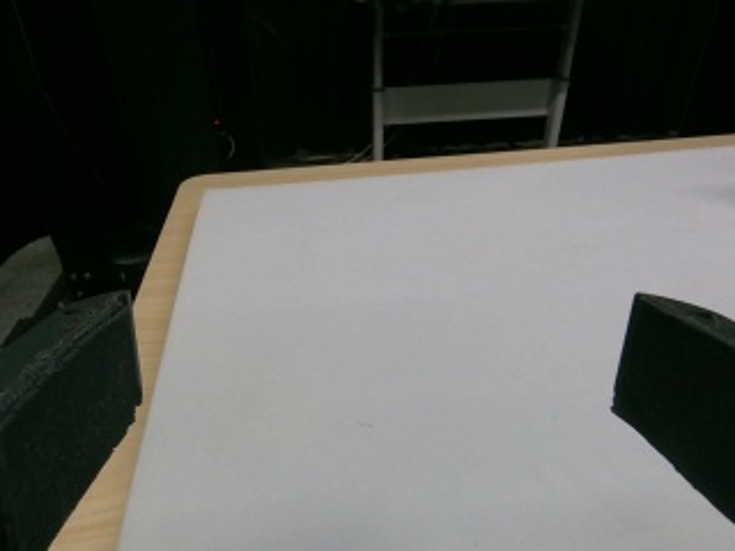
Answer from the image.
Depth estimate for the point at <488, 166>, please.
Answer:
47.4 cm
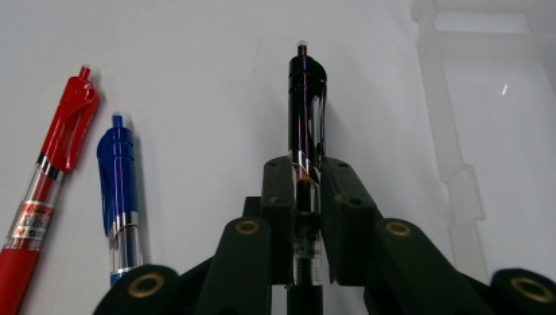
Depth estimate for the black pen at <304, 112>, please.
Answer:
9.8 cm
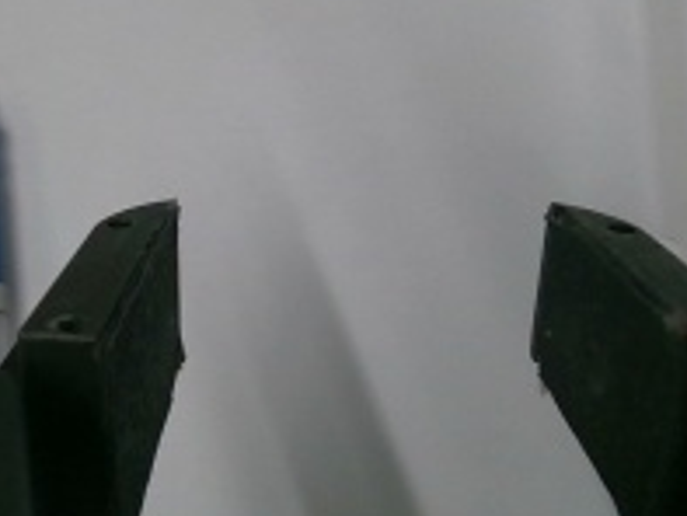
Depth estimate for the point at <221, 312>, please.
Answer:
15.8 cm
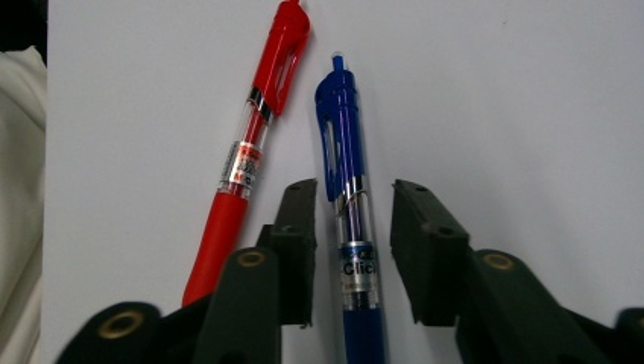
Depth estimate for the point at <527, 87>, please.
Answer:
13.1 cm
